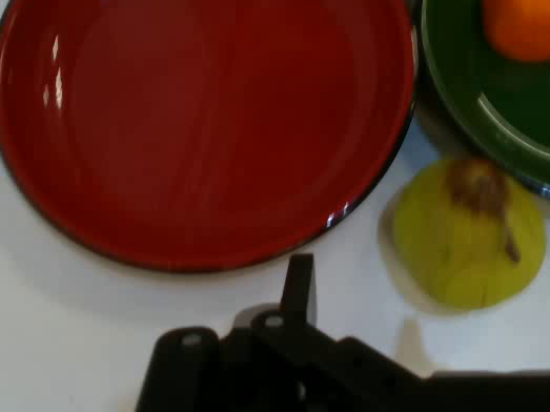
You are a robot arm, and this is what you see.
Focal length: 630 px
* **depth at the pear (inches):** 11.5
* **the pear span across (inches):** 2.8
